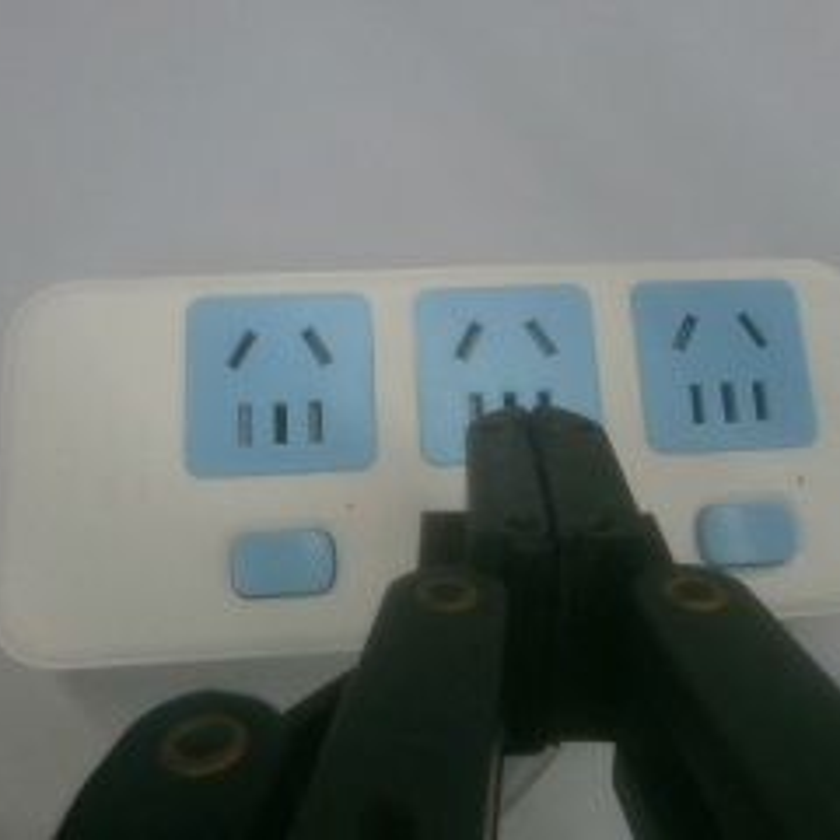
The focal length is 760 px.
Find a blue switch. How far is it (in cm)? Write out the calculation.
Position in the image: (285, 561)
Edges: (232, 563), (334, 563)
Size in pixels = 334 - 232 = 102 px
Real size ≈ 1.8 cm
Depth = focal length · real size / size in pixels = 760 · 1.8 / 102 = 13.4 cm
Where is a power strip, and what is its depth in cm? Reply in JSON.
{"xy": [236, 411], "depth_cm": 13.8}
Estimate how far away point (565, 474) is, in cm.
8.7
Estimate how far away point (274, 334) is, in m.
0.142
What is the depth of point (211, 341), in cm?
14.1
